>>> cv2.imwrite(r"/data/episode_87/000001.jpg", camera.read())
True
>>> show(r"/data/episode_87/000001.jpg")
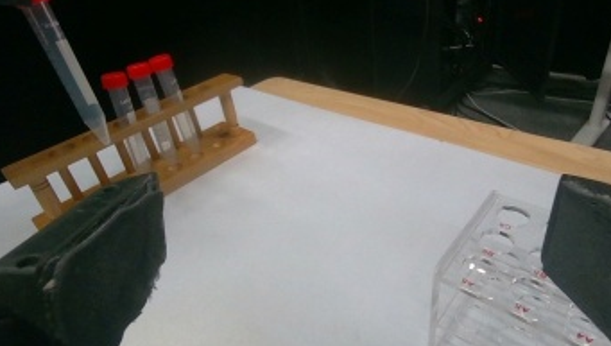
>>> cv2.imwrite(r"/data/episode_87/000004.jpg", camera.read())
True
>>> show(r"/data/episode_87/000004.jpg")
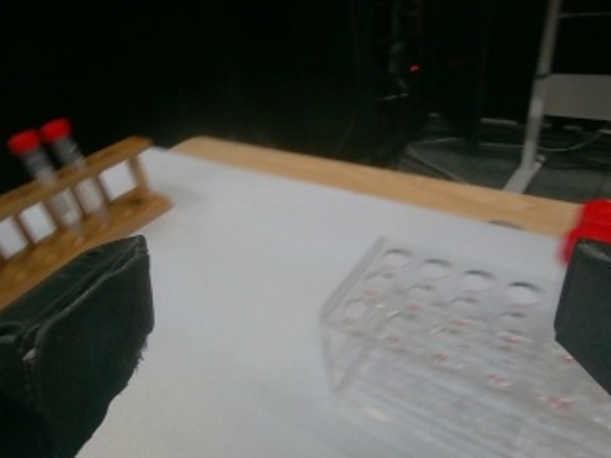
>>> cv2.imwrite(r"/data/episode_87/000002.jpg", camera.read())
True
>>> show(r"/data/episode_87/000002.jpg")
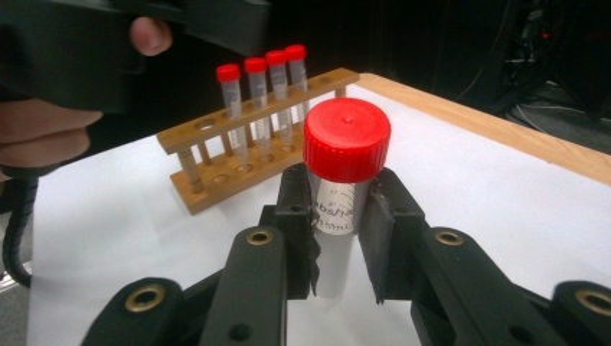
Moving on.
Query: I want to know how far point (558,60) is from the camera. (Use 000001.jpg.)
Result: 71.4 inches
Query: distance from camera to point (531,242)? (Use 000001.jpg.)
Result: 8.0 inches
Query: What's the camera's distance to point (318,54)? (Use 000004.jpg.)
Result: 58.2 inches
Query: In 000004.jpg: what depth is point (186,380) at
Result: 11.3 inches
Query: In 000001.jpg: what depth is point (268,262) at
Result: 12.4 inches
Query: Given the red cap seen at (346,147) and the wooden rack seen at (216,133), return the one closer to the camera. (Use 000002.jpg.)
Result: the red cap
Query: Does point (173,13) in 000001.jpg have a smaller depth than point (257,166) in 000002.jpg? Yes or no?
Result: no
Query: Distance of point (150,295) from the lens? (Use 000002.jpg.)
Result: 2.2 inches
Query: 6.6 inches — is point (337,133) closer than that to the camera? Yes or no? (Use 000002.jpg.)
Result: yes
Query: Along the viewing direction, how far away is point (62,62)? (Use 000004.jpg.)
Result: 45.0 inches
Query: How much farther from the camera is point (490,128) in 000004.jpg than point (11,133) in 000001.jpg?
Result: 42.7 inches
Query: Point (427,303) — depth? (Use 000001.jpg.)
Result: 10.3 inches
